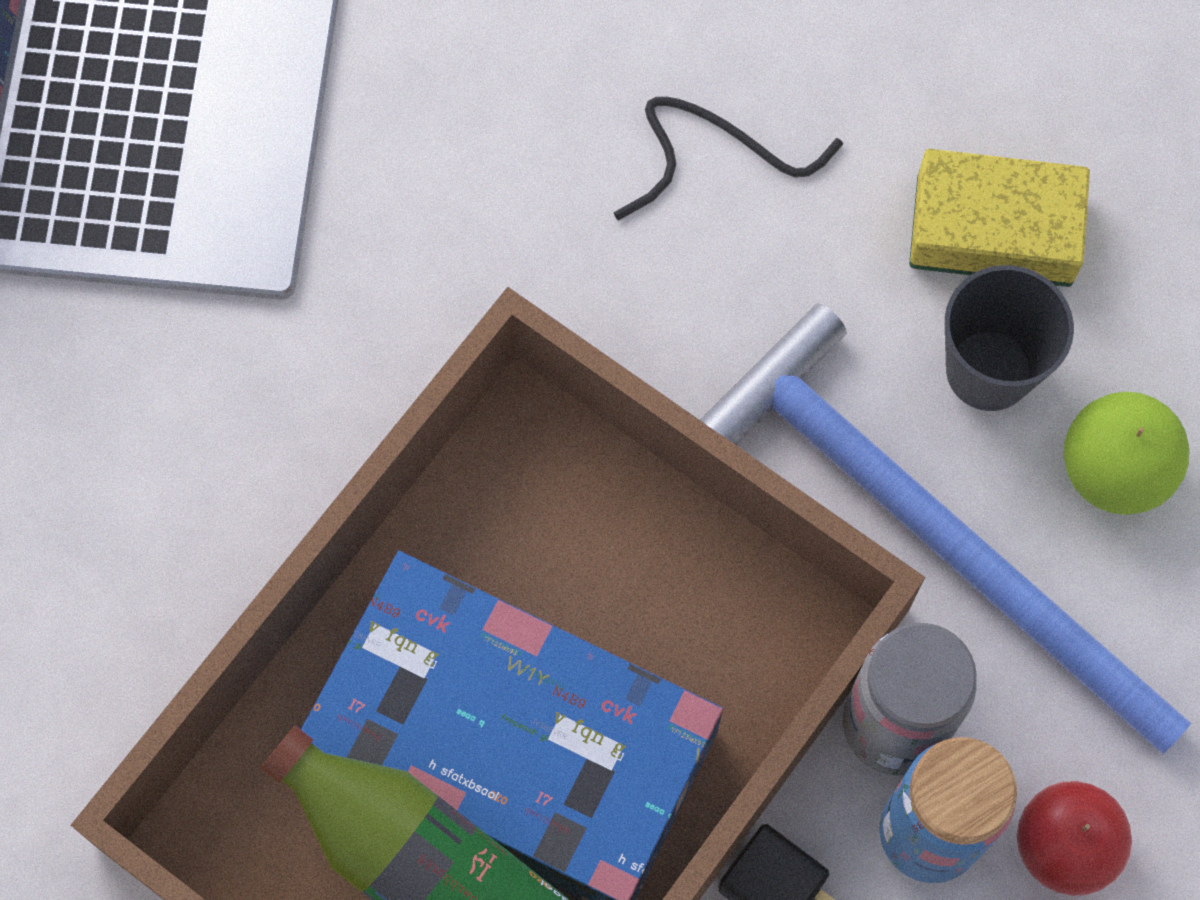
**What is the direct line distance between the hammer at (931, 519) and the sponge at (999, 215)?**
0.20 meters or so.

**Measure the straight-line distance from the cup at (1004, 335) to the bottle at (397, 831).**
Just about 0.50 meters.

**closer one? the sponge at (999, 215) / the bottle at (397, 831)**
The bottle.

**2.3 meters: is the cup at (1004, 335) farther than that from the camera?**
no

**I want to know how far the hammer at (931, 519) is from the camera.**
It's about 1.47 meters away.

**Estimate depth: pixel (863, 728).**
1.39 meters, roughly.

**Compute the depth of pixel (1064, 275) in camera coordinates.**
1.53 meters.

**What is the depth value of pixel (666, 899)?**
Close to 1.35 meters.

